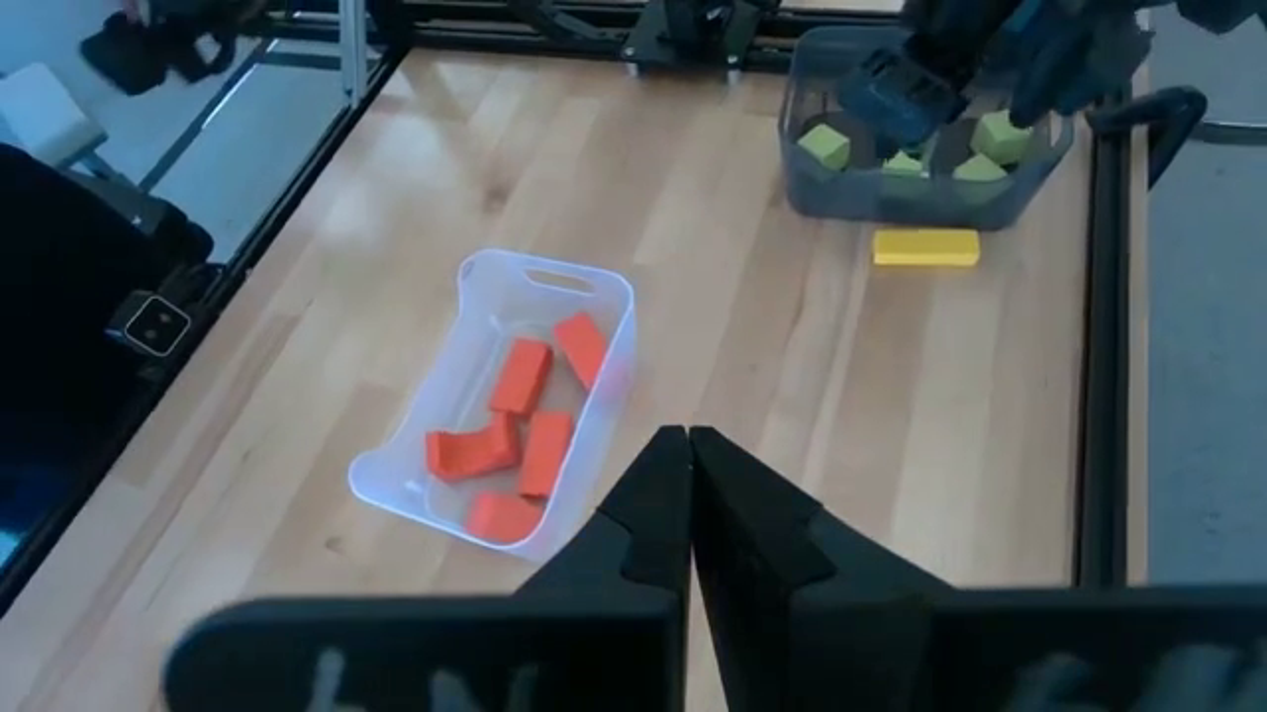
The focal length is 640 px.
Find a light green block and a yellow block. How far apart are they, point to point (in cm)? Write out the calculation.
Light green block: pixel (1000, 147), depth: about 50.3 cm
Yellow block: pixel (947, 248), depth: about 48.3 cm
Gap across the image: about 10.0 cm
Depth gap = 50.3 - 48.3 = 2.0 cm
Straight-line distance = sqrt(gap across the image^2 + depth gap^2) = sqrt(10.0^2 + 2.0^2) = 10.2 cm
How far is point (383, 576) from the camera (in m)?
0.452
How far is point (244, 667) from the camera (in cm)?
3.5
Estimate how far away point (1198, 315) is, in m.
1.227
